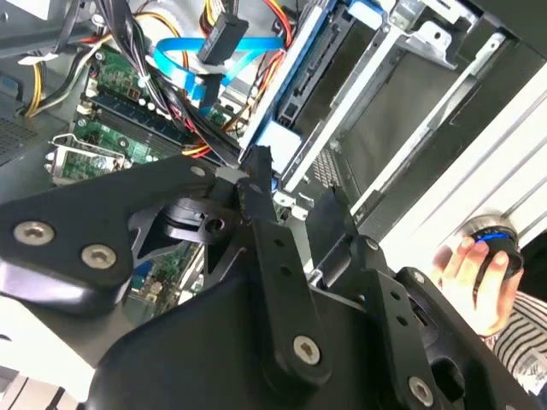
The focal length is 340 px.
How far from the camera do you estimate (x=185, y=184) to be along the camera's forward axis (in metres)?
0.098

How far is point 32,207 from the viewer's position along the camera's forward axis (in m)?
0.067

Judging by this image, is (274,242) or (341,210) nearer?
(274,242)

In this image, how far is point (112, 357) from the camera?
2.10 inches

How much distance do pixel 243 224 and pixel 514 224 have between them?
0.442m

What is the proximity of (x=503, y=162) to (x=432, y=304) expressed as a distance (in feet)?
1.144

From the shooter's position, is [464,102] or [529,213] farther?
[529,213]

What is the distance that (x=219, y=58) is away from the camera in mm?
156

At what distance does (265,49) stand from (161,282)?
1.069ft

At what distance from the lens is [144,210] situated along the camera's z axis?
8.3 centimetres

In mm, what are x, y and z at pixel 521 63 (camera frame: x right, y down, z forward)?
(117, -66, 157)

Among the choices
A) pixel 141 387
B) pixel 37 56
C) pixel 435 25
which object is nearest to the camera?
pixel 141 387

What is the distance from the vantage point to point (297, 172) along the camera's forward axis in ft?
0.699

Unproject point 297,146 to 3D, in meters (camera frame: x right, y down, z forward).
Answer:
(0.015, -0.033, 0.199)

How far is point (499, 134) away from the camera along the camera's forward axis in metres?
0.356

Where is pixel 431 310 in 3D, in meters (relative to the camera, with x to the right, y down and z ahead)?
(0.049, 0.033, 0.103)

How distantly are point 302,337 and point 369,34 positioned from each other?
0.529 feet

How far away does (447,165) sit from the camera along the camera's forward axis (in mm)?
185

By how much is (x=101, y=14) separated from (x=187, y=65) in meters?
0.085

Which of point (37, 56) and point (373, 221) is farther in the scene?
point (37, 56)

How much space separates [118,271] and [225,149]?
220 mm

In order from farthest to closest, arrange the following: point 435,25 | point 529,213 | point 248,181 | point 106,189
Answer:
point 529,213 → point 435,25 → point 248,181 → point 106,189

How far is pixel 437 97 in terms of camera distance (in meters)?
0.214
